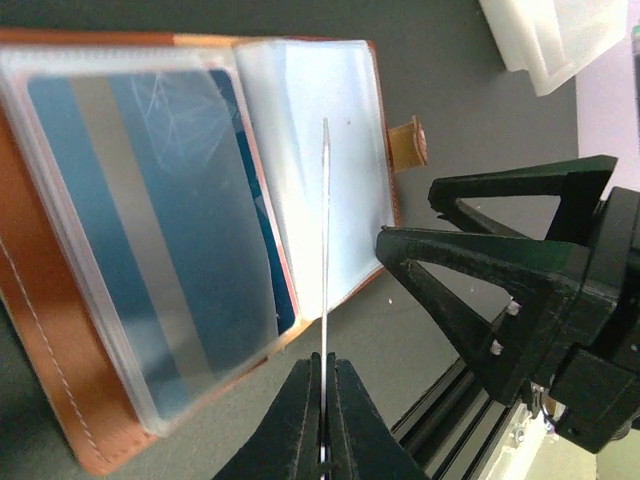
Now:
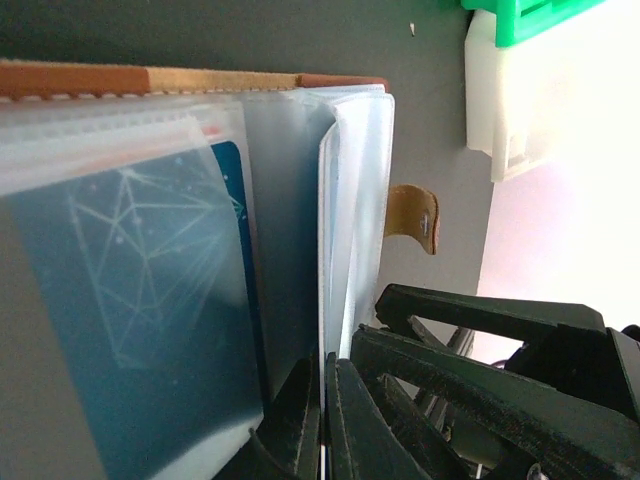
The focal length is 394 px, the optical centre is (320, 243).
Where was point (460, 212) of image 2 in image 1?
[517, 135]
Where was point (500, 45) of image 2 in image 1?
out of view
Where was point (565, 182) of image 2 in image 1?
out of view
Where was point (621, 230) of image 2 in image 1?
out of view
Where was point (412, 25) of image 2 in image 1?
out of view
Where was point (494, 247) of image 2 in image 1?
hidden
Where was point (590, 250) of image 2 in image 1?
out of view
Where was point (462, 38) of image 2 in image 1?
out of view
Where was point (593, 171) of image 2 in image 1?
out of view
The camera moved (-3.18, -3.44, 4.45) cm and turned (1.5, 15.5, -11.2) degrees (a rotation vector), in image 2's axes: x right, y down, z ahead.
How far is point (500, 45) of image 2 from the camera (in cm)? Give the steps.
Match in image 1: out of view, so can't triangulate
Estimated depth ≈ 21.4 cm
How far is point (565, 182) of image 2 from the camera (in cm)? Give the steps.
Match in image 1: out of view, so can't triangulate
Estimated depth ≈ 61.9 cm
